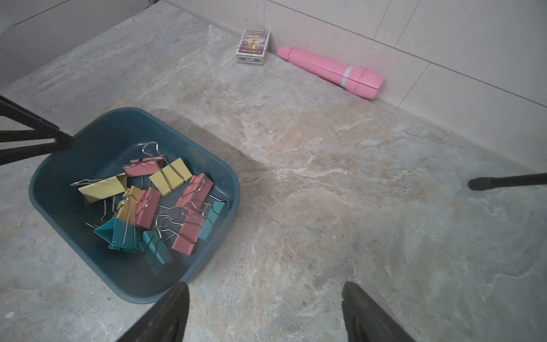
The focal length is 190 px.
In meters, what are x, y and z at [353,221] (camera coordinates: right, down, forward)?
(0.127, 0.053, 0.273)

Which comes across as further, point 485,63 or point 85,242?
point 485,63

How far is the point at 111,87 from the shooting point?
40.3 cm

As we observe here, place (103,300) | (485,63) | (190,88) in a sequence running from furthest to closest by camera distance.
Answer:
1. (190,88)
2. (485,63)
3. (103,300)

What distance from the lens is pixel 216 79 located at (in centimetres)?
40.6

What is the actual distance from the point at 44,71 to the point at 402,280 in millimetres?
775

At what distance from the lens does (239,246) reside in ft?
0.86

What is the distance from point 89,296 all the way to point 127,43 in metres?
0.52

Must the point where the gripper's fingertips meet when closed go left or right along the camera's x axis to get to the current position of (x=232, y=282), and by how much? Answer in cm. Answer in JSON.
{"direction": "left", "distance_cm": 4.2}

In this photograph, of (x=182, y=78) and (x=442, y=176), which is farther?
(x=182, y=78)

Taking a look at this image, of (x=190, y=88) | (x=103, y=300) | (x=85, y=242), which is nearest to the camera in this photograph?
(x=85, y=242)

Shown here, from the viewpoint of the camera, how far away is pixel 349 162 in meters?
0.32

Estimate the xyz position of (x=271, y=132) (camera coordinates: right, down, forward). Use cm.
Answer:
(1.0, -8.1, 34.3)

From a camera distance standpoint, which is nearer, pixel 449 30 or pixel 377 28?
pixel 449 30

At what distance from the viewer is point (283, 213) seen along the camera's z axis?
0.919ft

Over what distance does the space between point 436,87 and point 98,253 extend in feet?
1.75

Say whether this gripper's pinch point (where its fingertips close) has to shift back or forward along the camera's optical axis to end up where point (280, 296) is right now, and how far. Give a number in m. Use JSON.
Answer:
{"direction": "forward", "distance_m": 0.140}

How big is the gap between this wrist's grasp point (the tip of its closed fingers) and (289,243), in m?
0.17

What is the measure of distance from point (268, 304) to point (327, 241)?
0.11 metres

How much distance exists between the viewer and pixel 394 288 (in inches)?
9.34

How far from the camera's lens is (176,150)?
306 mm

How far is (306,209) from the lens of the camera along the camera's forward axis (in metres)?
0.28

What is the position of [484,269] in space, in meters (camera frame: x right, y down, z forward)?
(0.281, 0.104, 0.244)

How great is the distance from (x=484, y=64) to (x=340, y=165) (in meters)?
0.24

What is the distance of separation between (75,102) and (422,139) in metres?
0.66

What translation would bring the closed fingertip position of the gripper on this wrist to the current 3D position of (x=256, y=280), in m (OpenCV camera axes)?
(-0.011, 0.066, 0.149)

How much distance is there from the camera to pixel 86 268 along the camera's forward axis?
0.25m
